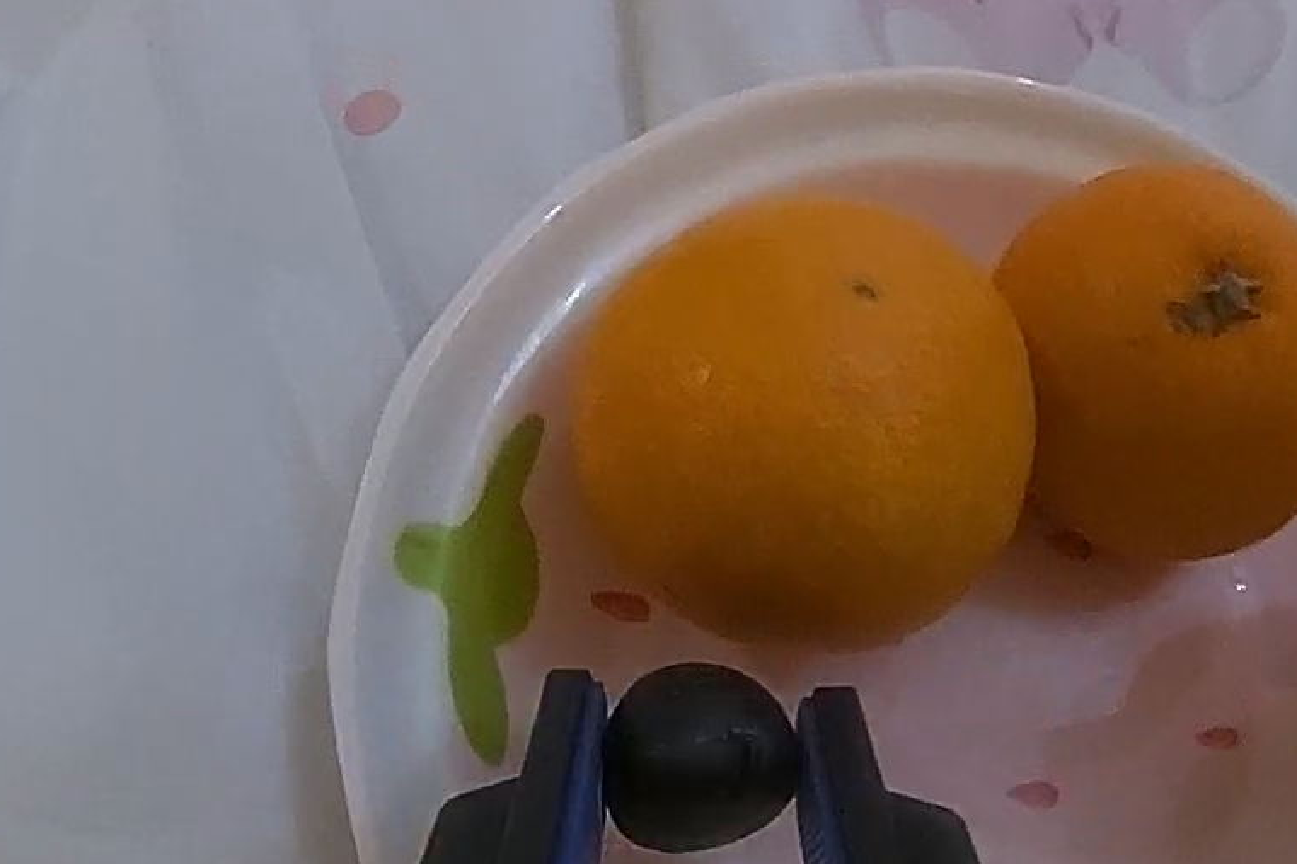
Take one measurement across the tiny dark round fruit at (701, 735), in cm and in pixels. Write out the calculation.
Actual size ~ 2.1 cm
Edge pixels: (701, 665), (701, 851)
Size in pixels = 851 - 665 = 186 px
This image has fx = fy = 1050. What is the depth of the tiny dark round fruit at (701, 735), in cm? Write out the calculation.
Depth = focal length * actual size / size in pixels = 1050 * 2.1 / 186 = 11.9 cm
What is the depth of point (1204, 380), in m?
0.133
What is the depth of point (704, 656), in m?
0.158
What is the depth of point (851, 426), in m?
0.123
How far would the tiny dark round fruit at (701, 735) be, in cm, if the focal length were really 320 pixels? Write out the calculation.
Depth = focal length * actual size / size in pixels = 320 * 2.1 / 186 = 3.6 cm
